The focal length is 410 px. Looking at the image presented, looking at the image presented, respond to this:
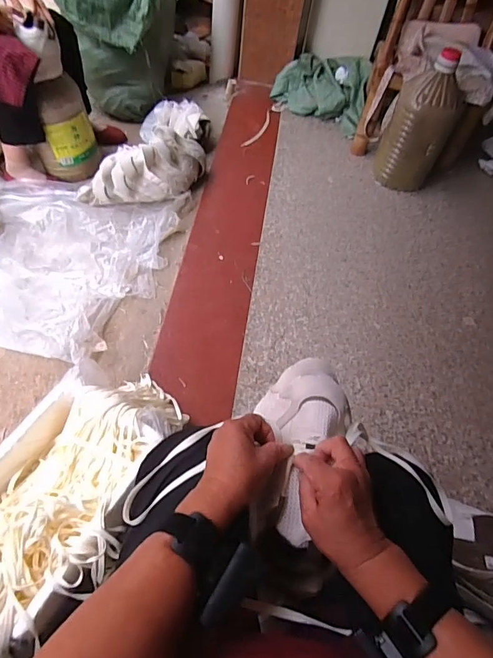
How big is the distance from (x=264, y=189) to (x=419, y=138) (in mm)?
518

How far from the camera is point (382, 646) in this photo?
1.142ft

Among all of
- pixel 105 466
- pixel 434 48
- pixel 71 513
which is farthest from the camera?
pixel 434 48

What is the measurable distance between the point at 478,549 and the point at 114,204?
51.28 inches

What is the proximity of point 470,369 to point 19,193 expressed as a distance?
1.44 metres

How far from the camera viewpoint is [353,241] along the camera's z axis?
4.184ft

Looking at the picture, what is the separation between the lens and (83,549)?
62.9 cm

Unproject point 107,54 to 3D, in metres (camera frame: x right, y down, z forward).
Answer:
(-0.495, -0.977, 1.472)

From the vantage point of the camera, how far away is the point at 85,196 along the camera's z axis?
52.35 inches

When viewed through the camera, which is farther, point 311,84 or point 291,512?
point 311,84

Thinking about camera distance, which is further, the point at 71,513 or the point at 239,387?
the point at 239,387

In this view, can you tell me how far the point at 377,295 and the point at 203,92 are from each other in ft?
4.14

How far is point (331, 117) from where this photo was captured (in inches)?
65.79

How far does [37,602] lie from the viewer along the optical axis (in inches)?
23.49

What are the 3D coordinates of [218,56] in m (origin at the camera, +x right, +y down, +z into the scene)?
(-0.121, -1.165, 1.772)

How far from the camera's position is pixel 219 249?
1.23m

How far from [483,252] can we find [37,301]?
4.359ft

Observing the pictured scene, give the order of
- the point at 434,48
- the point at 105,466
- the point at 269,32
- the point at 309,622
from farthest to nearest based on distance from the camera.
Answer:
the point at 269,32 → the point at 434,48 → the point at 105,466 → the point at 309,622

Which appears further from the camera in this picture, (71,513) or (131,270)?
(131,270)

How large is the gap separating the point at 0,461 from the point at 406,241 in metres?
1.21

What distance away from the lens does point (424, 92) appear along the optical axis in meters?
1.26

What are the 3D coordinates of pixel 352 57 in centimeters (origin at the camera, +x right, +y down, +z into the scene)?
(42.2, -107.8, 164.3)

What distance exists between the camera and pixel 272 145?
1.54 metres
